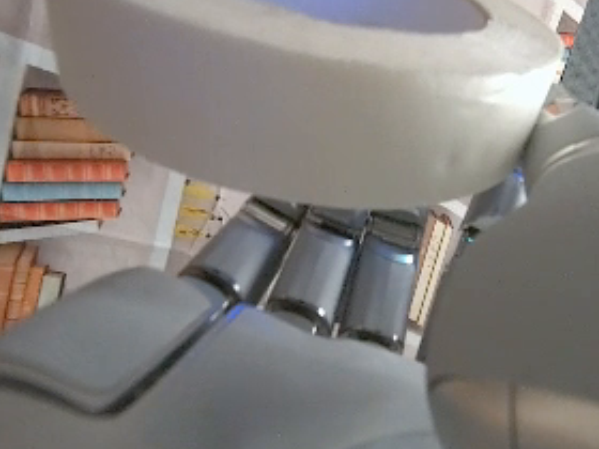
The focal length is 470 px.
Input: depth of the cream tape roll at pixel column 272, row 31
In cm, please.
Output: 7.4 cm.
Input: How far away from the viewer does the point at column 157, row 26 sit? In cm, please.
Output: 7.5 cm.
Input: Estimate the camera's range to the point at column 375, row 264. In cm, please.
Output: 12.6 cm.
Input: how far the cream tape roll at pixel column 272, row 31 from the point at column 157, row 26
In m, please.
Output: 0.016 m.
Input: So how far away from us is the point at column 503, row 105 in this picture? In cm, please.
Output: 7.8 cm.
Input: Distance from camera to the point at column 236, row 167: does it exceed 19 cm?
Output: No.
